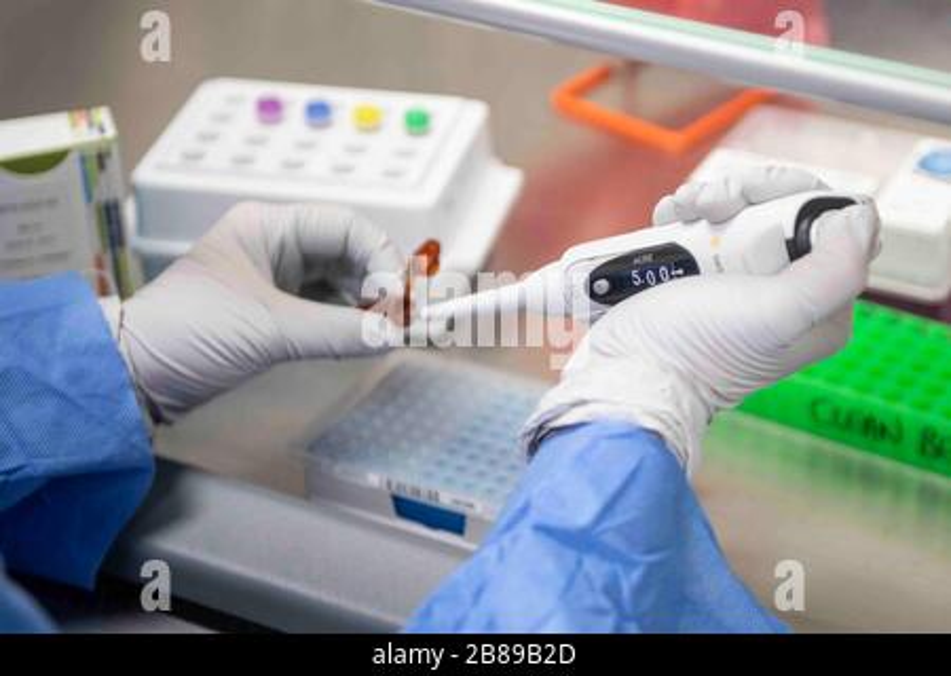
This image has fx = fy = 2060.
(1) I'd like to know which is nearer the camera: the white latex glove @ (713, 324) or the white equipment panel @ (328, 163).
Solution: white latex glove
(2) Which one is farther, camera-wise: the electronic micropipette @ (658, 258) or the orange plastic rack @ (643, 127)?
Solution: orange plastic rack
(3) Tell me the distance from the viewpoint to the blue lab gown sleeve @ (599, 548). I need it in m. Just the number.
Solution: 0.869
(4) Calculate the distance from the white equipment panel @ (328, 163) to the white latex glove @ (713, 324). I need it in m. Just the number.
Solution: 0.384
